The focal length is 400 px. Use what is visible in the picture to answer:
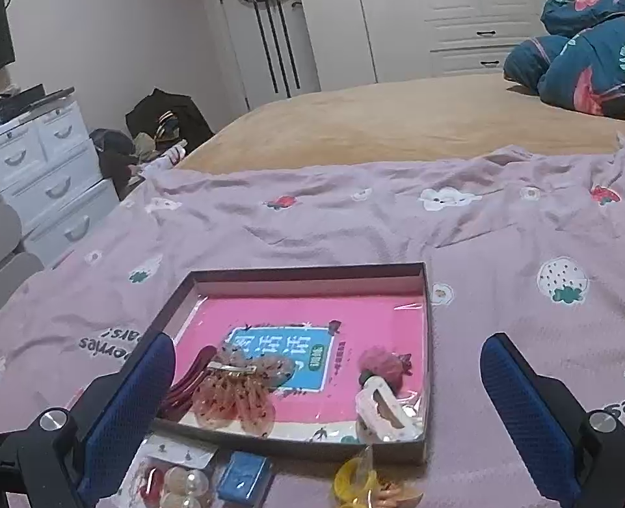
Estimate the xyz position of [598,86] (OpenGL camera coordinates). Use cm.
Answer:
(78.9, 45.3, -82.3)

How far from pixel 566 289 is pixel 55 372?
633 millimetres

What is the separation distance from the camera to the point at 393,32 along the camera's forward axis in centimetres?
232.0

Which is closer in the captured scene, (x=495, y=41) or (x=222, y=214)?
(x=222, y=214)

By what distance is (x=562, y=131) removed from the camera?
80.4 centimetres

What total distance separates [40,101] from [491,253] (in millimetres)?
1655

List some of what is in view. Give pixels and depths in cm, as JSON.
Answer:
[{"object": "small blue box", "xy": [244, 479], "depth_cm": 26.9}, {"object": "wide bed", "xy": [397, 108], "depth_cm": 122.3}]

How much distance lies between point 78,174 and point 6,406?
135.7 cm

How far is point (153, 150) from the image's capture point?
184.6 centimetres

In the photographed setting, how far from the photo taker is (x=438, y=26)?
2217 mm

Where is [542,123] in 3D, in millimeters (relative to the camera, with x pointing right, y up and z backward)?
(592, 328, -865)

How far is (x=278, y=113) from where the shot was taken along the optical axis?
1.50 metres

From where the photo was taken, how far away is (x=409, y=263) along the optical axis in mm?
444

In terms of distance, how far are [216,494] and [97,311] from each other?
0.36 metres

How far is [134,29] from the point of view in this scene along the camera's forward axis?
7.089ft

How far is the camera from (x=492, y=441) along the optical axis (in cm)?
27.0

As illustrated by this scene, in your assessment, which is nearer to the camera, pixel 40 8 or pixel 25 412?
pixel 25 412
